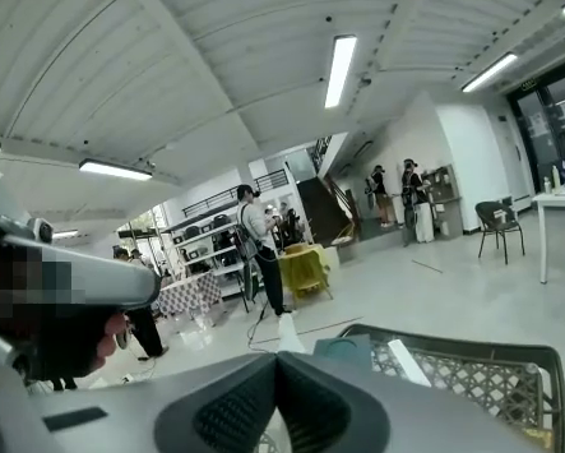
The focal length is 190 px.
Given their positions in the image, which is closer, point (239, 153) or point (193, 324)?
point (193, 324)

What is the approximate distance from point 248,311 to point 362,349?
2.632m

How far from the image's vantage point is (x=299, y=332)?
5.739 feet

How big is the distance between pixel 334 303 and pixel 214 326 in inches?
70.12

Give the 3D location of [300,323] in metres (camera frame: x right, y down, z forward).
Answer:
(0.203, 1.052, 1.925)

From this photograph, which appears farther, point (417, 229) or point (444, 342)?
point (417, 229)

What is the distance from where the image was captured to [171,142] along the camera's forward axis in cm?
248.2

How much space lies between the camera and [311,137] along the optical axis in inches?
154.83

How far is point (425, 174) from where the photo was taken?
11.434 feet

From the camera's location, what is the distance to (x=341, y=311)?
190.0cm

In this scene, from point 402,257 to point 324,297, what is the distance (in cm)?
161.8

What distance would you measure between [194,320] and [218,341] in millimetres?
1277

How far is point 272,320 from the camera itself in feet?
7.178

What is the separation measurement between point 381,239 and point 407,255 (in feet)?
2.866

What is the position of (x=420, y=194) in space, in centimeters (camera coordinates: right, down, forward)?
(252.4, -65.9, 318.3)

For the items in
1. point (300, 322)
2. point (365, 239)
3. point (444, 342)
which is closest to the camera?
point (444, 342)

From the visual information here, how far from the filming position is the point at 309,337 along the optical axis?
1598 mm

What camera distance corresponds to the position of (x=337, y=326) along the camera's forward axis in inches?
64.90

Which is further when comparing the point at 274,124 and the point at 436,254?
the point at 274,124

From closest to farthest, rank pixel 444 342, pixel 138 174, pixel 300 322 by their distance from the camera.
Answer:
pixel 444 342 < pixel 300 322 < pixel 138 174

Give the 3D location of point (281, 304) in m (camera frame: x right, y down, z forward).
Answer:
(-0.012, 0.948, 2.222)

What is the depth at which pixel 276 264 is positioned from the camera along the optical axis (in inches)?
87.93

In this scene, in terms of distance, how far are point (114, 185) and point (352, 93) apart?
4616 mm
